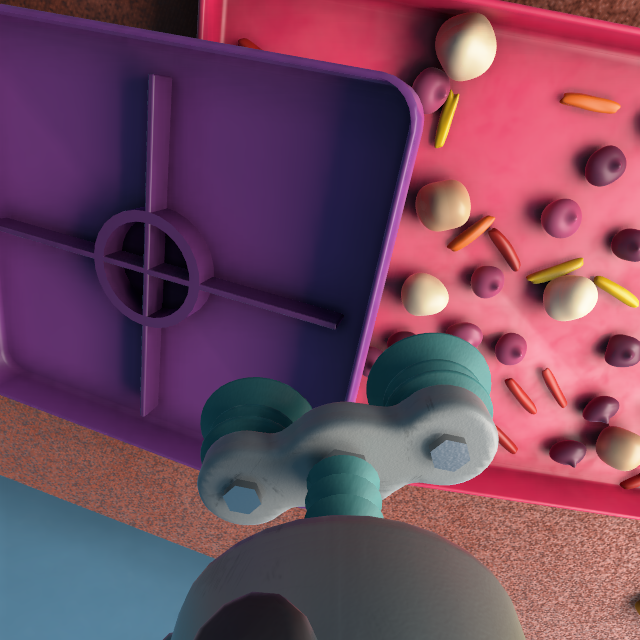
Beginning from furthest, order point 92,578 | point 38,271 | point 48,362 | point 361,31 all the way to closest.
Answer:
point 92,578
point 48,362
point 38,271
point 361,31

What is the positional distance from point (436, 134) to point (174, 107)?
235mm

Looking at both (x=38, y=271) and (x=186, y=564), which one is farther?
(x=186, y=564)

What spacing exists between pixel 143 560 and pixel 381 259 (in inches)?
37.35

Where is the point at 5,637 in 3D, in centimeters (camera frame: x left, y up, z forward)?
(51.5, -52.0, 78.6)

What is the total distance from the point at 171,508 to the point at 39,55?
21.93 inches

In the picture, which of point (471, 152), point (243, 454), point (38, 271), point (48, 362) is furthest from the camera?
point (48, 362)

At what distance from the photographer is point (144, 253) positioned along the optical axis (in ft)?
1.405

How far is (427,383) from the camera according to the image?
4.36 inches

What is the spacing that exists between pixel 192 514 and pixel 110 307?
34.1 centimetres

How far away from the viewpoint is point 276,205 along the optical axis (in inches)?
15.87

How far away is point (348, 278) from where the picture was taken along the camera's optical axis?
40.7 cm

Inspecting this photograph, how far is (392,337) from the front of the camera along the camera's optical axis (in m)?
0.528

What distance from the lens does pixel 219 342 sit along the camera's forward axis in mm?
470

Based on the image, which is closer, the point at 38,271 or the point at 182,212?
the point at 182,212

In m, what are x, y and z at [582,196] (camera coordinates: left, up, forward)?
(-0.259, 0.122, 0.474)

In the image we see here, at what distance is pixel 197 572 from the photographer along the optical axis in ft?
3.418

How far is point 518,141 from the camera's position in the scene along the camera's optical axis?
1.494ft

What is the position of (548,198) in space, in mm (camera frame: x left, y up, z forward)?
(-227, 121, 476)

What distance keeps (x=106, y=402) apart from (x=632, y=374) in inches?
23.78

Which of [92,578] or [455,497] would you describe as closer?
[455,497]

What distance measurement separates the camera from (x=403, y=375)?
117 mm

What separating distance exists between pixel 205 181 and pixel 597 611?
0.834m
